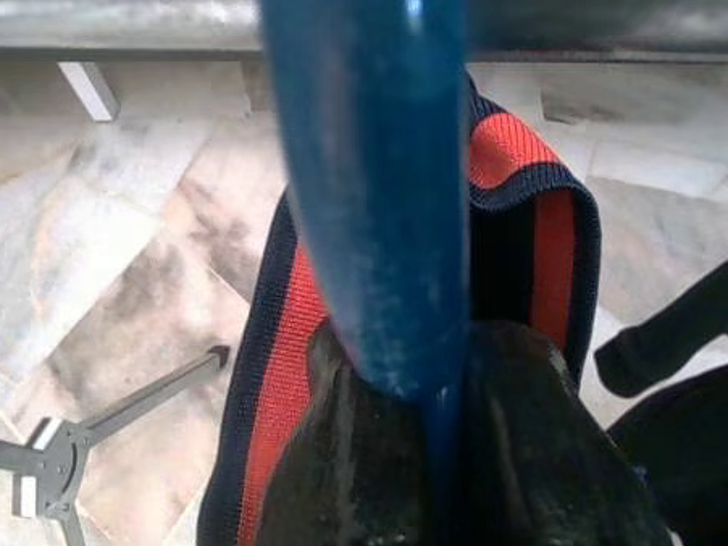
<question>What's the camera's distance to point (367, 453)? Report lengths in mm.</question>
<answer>62 mm</answer>
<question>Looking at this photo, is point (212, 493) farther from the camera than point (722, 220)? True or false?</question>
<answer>false</answer>
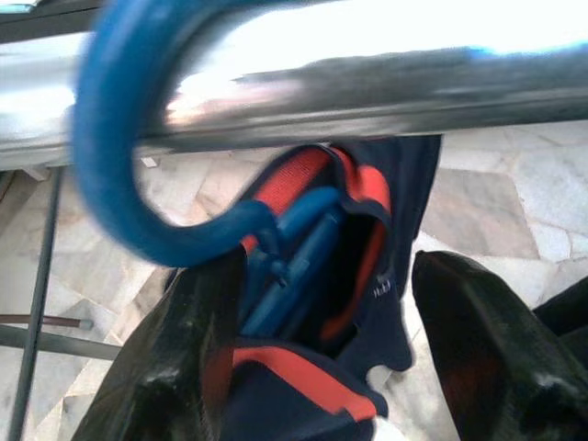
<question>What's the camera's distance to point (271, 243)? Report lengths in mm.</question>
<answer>109 mm</answer>
